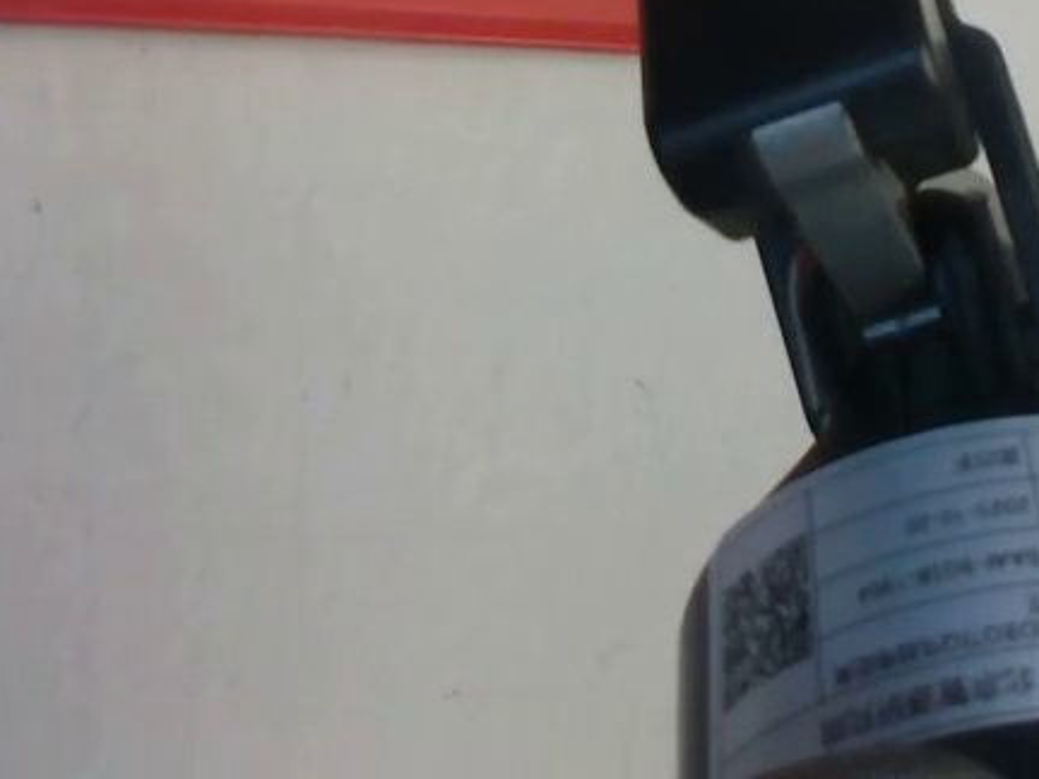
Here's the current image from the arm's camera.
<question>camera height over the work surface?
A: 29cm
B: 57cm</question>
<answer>B</answer>
